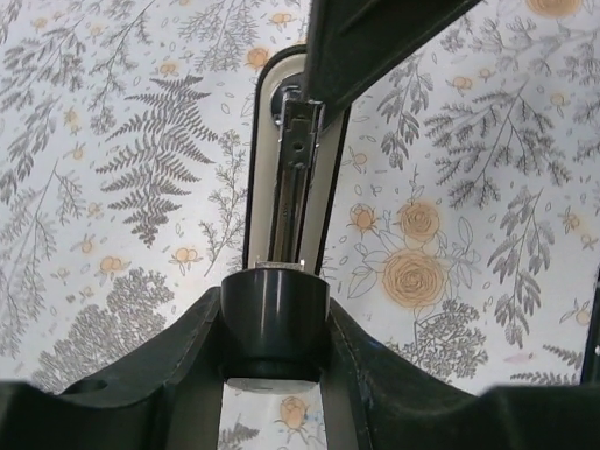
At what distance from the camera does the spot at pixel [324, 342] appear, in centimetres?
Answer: That's 12 centimetres.
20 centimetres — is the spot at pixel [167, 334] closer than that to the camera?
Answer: yes
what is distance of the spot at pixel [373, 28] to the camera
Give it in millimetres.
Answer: It's about 180 millimetres away.
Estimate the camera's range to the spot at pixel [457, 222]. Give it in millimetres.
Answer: Close to 318 millimetres.
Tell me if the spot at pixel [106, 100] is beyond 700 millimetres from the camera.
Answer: no
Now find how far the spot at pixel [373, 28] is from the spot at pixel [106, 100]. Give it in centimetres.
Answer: Around 30 centimetres, point to point.
